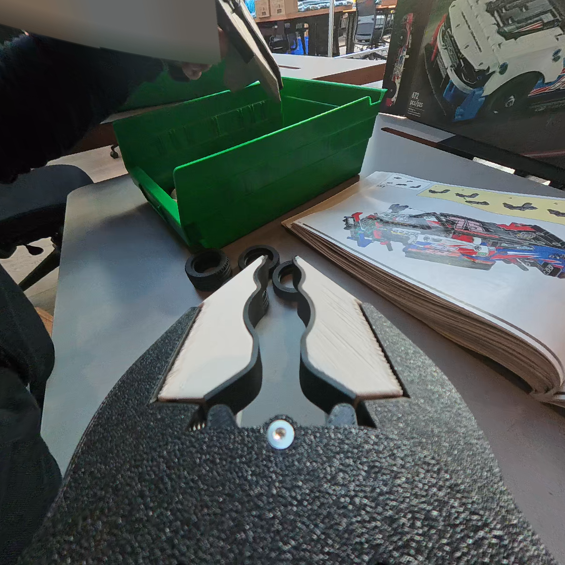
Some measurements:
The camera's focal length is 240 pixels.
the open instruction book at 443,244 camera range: 20.9 centimetres
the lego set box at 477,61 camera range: 36.7 centimetres
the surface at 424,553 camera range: 3.7 centimetres
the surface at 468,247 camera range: 20.3 centimetres
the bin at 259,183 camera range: 25.0 centimetres
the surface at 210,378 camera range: 6.7 centimetres
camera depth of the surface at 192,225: 23.1 centimetres
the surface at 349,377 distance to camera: 6.8 centimetres
